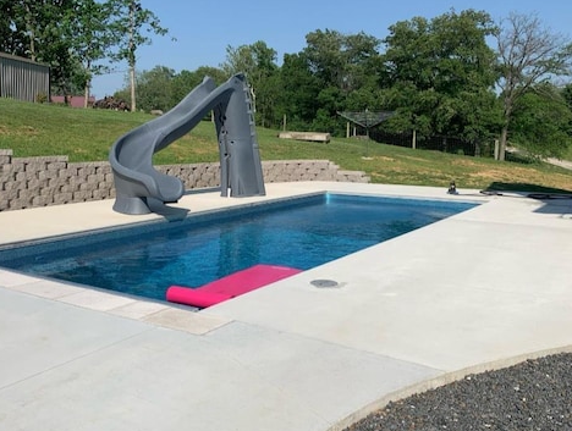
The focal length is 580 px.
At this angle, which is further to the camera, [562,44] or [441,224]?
[562,44]

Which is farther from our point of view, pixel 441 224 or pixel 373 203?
pixel 373 203

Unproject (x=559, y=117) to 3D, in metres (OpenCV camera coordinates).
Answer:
(17.65, -6.34, 37.14)

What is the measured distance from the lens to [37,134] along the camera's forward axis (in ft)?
53.2

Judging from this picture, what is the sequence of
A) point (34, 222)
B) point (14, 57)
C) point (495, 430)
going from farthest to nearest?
1. point (14, 57)
2. point (34, 222)
3. point (495, 430)

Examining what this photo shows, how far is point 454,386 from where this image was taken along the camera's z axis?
354 centimetres

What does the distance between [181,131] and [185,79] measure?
57.5 meters

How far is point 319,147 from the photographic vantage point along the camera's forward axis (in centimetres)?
2678

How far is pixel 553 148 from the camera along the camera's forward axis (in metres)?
37.7

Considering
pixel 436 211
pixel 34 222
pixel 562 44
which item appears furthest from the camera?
pixel 562 44

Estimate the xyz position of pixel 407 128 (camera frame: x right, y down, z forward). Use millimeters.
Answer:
(8199, -5873, 38671)

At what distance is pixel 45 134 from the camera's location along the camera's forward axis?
54.3 feet

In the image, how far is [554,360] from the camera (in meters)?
3.95

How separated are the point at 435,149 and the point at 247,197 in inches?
1114

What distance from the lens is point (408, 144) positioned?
39.4 meters

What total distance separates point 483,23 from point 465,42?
2.29 meters

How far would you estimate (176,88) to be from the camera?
65.2m

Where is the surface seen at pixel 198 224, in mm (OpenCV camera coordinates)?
(-1701, 160, 11182)

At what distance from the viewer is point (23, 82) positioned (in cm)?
2608

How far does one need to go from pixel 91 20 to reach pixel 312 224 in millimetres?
26621

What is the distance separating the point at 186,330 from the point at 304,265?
4.31 meters

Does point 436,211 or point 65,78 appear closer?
point 436,211

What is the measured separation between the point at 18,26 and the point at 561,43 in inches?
1345
